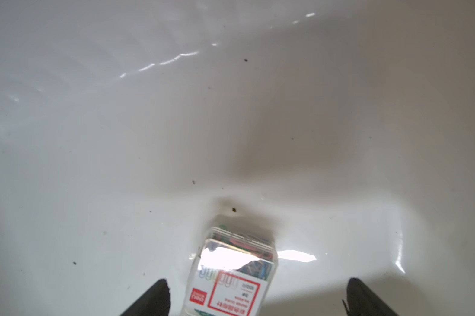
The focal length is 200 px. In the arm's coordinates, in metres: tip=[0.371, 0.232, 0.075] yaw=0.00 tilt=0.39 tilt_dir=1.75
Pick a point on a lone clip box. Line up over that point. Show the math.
Lone clip box: pixel (231, 281)
Where the gripper would land: (260, 254)
Offset right in the picture ~ -0.020 m
Offset up in the picture ~ -0.018 m
Picture right, in the arm's axes = (cos(yaw), sin(yaw)) = (cos(0.00), sin(0.00)) = (1.000, 0.000)
Picture up, in the arm's axes = (-sin(yaw), cos(yaw)) = (0.000, 1.000)
Move = offset right * picture right + offset up * picture up = -0.020 * (1.000, 0.000) + (-0.018) * (0.000, 1.000) = (-0.020, -0.018) m
New position = tip + move = (0.371, 0.232) + (-0.020, -0.018) = (0.351, 0.214) m
Distance to move = sqrt((-0.020)**2 + (-0.018)**2) = 0.027 m
Lined up already (within 0.02 m)? 0.027 >= 0.02, so no
